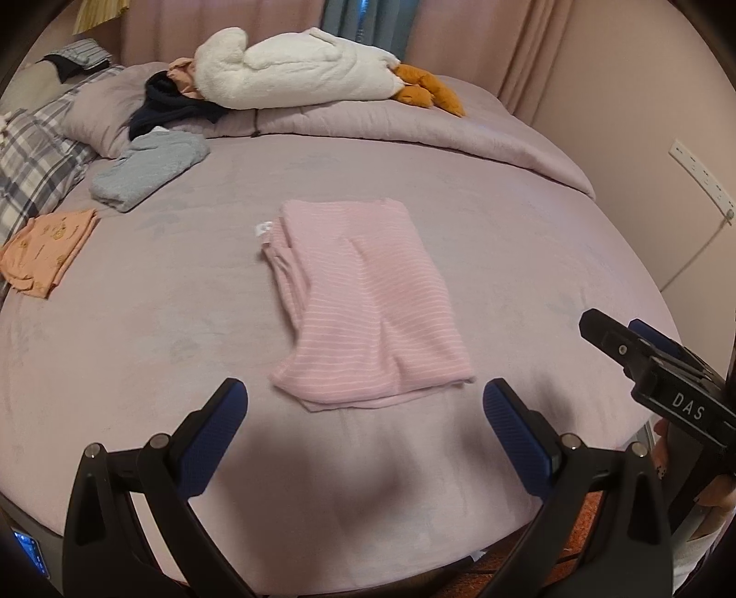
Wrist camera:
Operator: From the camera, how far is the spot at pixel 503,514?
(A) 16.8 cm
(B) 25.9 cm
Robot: A
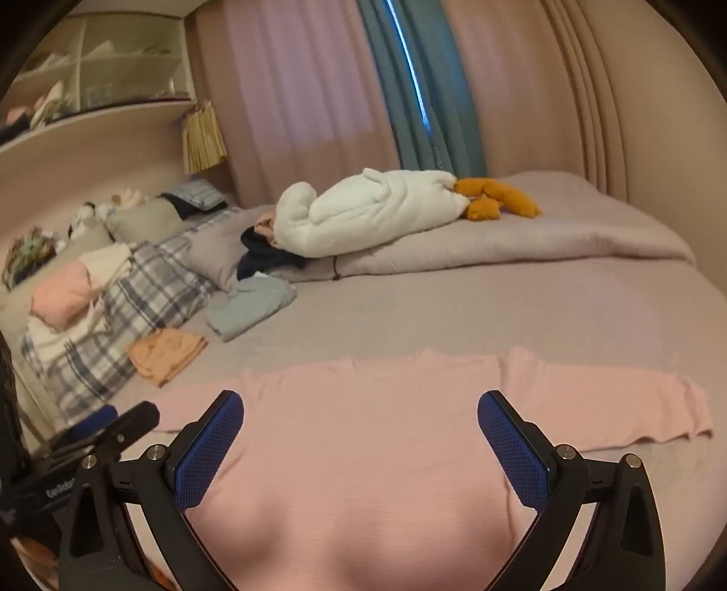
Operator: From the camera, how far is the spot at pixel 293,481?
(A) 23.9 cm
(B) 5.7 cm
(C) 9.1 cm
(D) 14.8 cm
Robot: A
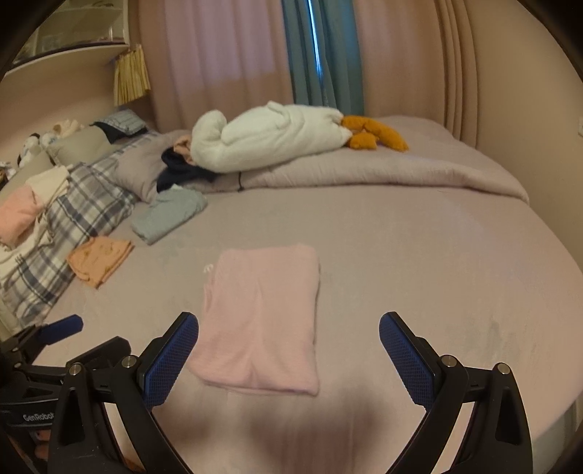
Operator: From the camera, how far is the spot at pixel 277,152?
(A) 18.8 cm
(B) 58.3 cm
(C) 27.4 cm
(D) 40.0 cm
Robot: B
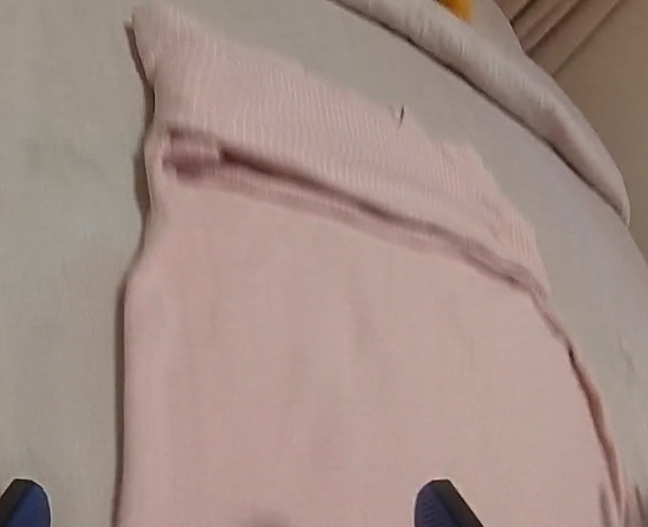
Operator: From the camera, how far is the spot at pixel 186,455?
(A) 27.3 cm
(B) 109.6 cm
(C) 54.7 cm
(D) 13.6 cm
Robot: D
